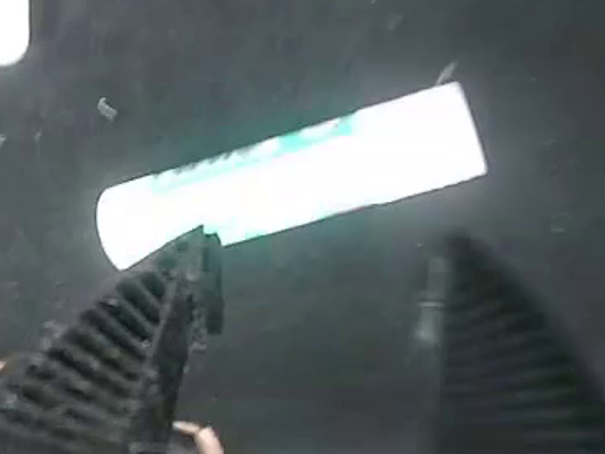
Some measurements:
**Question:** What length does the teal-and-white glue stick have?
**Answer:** 90mm

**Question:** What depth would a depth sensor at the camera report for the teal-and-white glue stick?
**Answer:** 166mm

